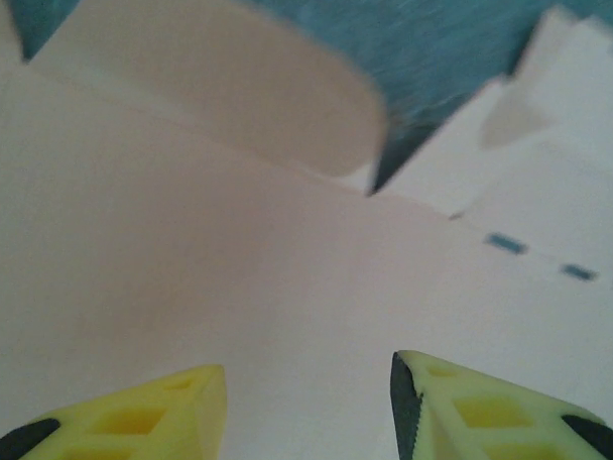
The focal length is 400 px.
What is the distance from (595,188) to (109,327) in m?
0.197

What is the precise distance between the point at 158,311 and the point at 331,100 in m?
0.084

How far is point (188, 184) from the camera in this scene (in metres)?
0.115

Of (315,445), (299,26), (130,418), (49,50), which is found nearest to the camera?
(130,418)

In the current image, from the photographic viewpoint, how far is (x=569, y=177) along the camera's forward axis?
0.166 meters

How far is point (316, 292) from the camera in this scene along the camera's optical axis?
13.4cm

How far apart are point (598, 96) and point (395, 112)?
98mm

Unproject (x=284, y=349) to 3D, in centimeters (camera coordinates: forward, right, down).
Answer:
(13.3, -0.7, 4.0)

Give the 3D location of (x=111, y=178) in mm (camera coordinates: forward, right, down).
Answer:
(108, -54, -14)

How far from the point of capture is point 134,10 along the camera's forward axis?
0.104 metres

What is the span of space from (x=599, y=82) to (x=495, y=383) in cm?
15.6

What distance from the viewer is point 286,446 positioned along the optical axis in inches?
5.44

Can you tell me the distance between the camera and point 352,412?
0.145 metres

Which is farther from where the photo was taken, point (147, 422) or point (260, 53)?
point (260, 53)

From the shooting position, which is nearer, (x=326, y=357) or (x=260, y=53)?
(x=260, y=53)

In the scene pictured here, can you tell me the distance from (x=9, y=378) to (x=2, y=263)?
3.2 cm

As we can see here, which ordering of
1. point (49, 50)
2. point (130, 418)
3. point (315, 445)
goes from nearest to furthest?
1. point (130, 418)
2. point (49, 50)
3. point (315, 445)

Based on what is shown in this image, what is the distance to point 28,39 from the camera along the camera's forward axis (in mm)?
98

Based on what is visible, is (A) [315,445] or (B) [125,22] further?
(A) [315,445]

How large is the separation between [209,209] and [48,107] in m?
0.049

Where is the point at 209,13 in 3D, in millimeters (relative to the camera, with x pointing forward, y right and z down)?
(111, -28, -61)

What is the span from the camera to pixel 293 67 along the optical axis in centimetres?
12.1

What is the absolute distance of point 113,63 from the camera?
10.4 cm
